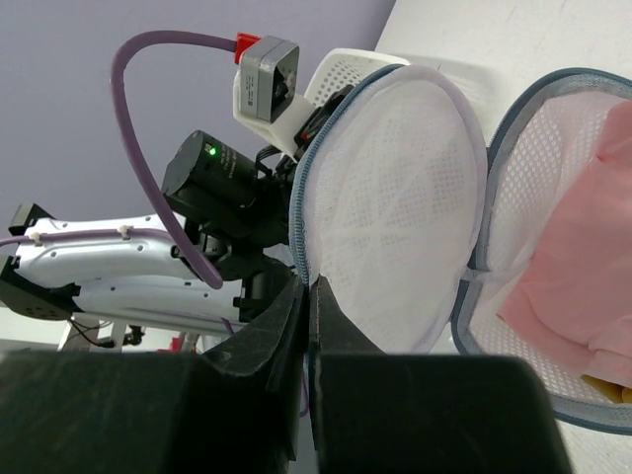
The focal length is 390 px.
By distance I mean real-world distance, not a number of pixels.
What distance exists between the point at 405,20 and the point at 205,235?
50.0 centimetres

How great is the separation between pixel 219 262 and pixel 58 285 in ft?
0.645

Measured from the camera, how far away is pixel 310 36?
2.274 ft

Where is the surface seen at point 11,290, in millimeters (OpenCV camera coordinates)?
(-319, 57, 391)

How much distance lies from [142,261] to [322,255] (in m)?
0.287

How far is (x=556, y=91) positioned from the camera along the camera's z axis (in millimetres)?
216

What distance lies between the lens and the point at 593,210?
236mm

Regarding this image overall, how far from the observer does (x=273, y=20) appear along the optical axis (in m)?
0.663

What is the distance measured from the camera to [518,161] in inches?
9.02

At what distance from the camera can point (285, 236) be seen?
0.345 m

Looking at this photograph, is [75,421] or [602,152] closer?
[75,421]

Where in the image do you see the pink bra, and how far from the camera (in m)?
(583, 286), 0.235 m

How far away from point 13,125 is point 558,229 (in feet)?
2.466

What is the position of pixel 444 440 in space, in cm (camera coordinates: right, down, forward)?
(0.9, 1.6, 3.0)

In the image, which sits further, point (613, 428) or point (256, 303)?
point (256, 303)

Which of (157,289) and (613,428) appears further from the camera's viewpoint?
(157,289)

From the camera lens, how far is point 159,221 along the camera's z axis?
0.387 m

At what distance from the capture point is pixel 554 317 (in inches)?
9.44
